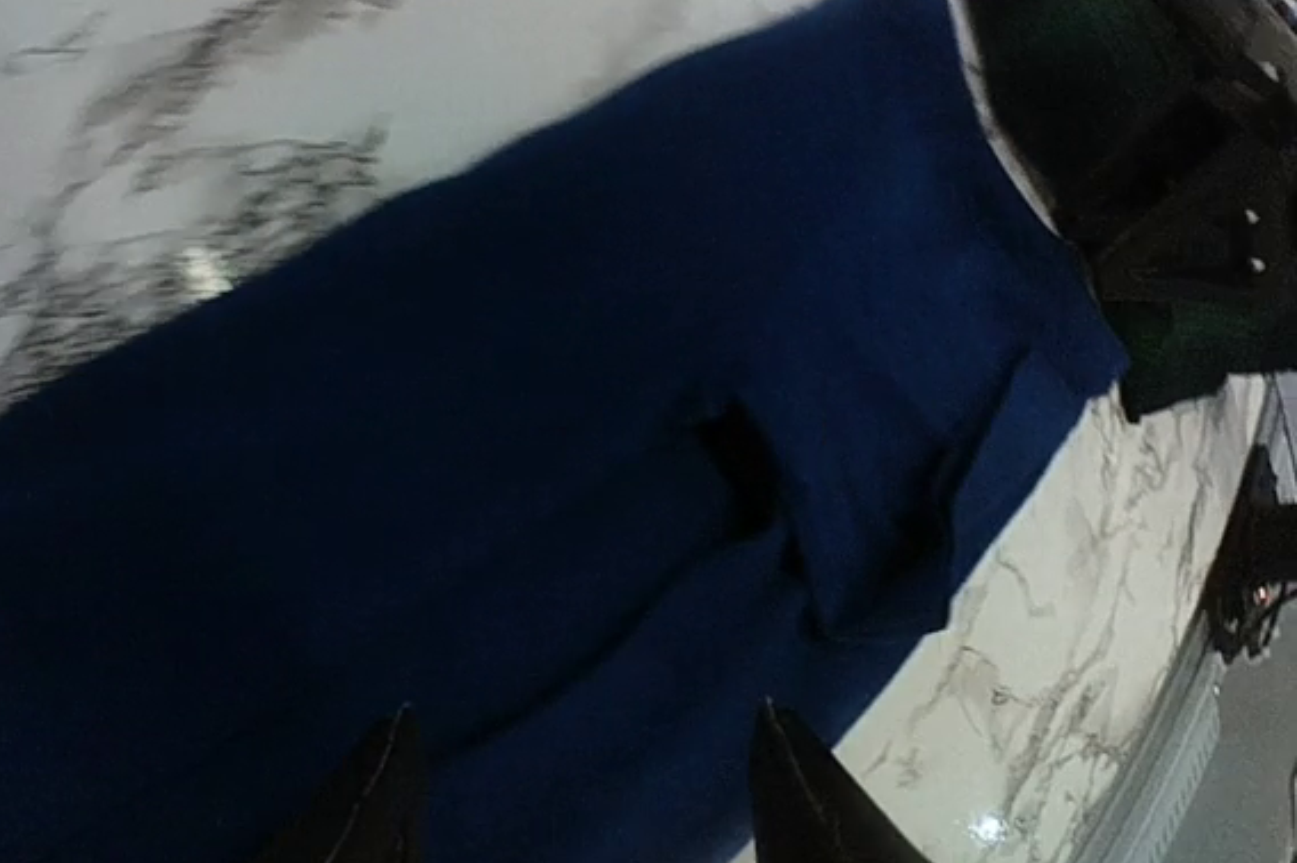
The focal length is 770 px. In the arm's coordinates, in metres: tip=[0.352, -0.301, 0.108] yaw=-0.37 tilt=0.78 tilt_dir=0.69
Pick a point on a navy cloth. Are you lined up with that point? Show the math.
Navy cloth: pixel (407, 471)
Going straight down, the gripper lands at: (420, 652)
Gap right in the image ~ -0.005 m
Gap up in the image ~ 0.045 m
Image right, in the arm's axes = (cos(yaw), sin(yaw)) = (cos(-0.37), sin(-0.37)) = (0.932, -0.362)
Image up, in the arm's axes = (-sin(yaw), cos(yaw)) = (0.362, 0.932)
Move = gap right * image right + gap up * image up = -0.005 * (0.932, -0.362) + 0.045 * (0.362, 0.932) = (0.012, 0.044) m
New position = tip + move = (0.352, -0.301) + (0.012, 0.044) = (0.364, -0.257) m
Distance to move = sqrt(0.012**2 + 0.044**2) = 0.046 m
Lined up (within 0.02 m)? 0.046 >= 0.02, so no
